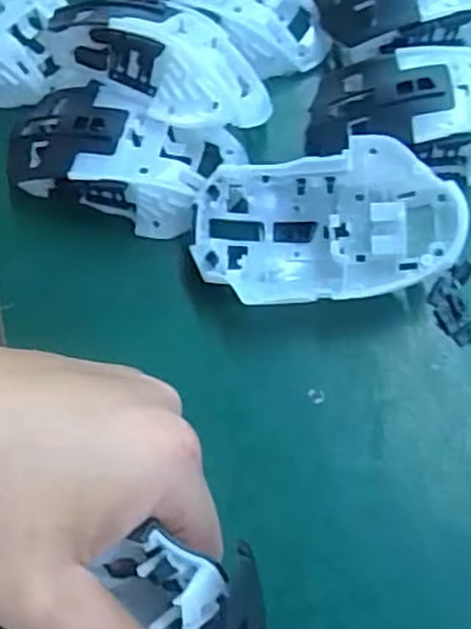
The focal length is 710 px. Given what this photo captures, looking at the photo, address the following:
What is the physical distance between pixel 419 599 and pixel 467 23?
26.8 centimetres

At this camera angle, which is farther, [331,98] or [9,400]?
[331,98]

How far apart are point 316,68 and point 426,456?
0.21m

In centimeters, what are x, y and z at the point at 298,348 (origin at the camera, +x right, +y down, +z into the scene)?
(2.8, 1.5, 32.9)

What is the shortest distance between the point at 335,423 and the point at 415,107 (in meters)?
0.15

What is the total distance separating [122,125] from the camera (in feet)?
1.09

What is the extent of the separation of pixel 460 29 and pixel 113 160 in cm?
18.6

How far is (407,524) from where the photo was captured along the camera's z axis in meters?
0.30

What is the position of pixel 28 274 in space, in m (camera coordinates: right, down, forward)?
(-0.110, -0.021, 0.373)

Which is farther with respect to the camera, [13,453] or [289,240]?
[289,240]

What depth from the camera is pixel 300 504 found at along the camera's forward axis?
0.31 m

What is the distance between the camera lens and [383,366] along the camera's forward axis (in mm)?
325

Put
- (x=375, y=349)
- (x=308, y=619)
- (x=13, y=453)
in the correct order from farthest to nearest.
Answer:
1. (x=375, y=349)
2. (x=308, y=619)
3. (x=13, y=453)

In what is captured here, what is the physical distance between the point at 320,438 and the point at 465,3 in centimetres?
22.1

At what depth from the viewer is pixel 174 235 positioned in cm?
34.7

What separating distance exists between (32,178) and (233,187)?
0.10 m

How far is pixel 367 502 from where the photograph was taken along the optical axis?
1.006ft

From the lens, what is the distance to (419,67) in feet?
1.12

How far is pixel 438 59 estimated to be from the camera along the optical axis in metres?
0.34

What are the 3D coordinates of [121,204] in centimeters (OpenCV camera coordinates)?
(-5.6, -5.5, 34.9)

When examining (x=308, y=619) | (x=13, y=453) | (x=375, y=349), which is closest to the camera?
(x=13, y=453)

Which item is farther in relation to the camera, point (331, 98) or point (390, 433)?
point (331, 98)

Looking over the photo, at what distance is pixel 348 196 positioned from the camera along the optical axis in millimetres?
337
